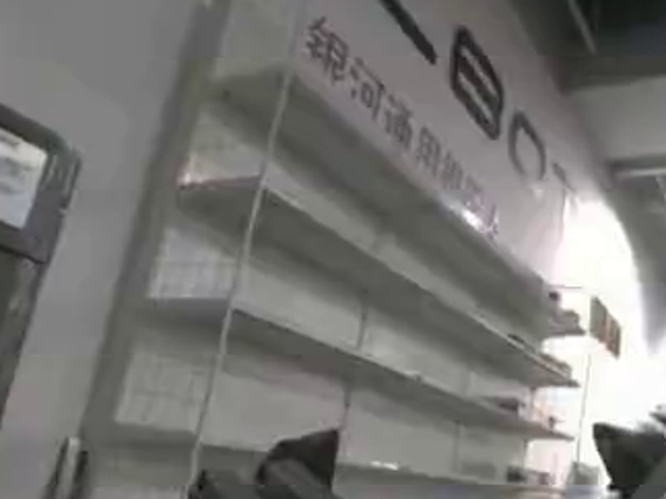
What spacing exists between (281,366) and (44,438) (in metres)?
0.863

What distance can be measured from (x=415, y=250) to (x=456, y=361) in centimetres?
78.1

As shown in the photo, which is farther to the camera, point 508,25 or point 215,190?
point 508,25

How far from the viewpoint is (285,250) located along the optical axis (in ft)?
8.217

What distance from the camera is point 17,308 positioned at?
2.454ft

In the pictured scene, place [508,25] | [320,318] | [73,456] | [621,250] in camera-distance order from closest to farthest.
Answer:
1. [73,456]
2. [320,318]
3. [508,25]
4. [621,250]

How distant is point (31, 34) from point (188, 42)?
0.498 m

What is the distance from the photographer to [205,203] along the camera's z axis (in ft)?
6.820

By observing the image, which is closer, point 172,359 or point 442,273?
point 172,359

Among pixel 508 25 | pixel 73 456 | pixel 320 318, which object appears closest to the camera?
pixel 73 456

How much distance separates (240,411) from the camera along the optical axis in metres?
2.288

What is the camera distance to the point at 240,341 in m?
2.255

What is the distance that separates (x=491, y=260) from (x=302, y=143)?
144.2 centimetres

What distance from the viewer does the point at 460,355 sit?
3685mm

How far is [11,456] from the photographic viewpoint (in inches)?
67.27

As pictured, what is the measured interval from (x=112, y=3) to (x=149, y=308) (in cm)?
84.4

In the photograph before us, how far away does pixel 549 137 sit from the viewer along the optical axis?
4.782 metres

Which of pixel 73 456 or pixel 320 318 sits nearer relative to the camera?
pixel 73 456

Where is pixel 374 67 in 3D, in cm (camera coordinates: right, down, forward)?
(19.1, -79.0, 302.2)

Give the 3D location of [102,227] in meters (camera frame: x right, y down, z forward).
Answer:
(-0.605, -0.054, 1.947)

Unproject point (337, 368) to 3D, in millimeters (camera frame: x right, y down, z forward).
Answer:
(23, 436, 2519)

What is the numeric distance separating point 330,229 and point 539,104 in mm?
2922

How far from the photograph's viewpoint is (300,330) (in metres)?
2.092
